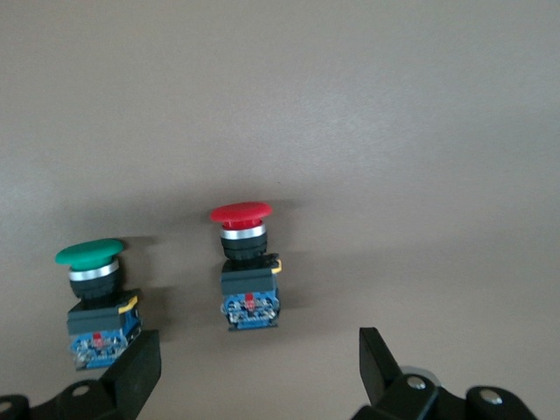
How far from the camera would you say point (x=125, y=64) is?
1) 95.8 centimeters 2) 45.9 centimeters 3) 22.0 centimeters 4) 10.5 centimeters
3
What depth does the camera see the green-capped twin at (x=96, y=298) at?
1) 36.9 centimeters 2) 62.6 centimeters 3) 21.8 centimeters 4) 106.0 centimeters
3
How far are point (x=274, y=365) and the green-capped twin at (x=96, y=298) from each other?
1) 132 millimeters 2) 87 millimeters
1
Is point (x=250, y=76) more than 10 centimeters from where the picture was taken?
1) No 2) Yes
2
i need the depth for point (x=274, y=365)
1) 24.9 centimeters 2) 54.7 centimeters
1
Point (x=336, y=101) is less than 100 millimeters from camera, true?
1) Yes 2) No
2
